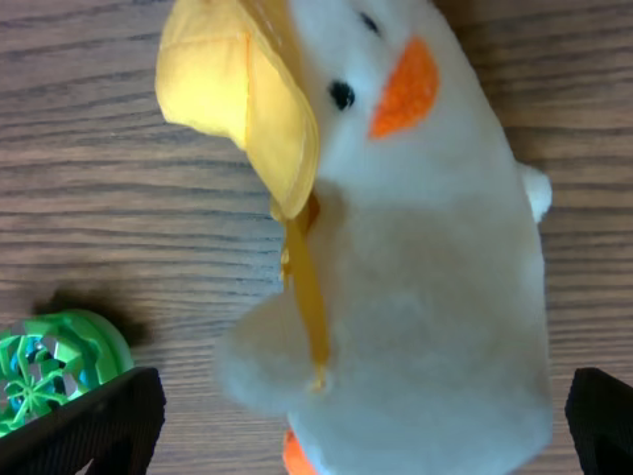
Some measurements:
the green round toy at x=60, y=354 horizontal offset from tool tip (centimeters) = left: 9.9
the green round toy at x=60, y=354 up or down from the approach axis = down
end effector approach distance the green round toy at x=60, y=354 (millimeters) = 39
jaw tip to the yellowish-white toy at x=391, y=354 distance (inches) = 0.7
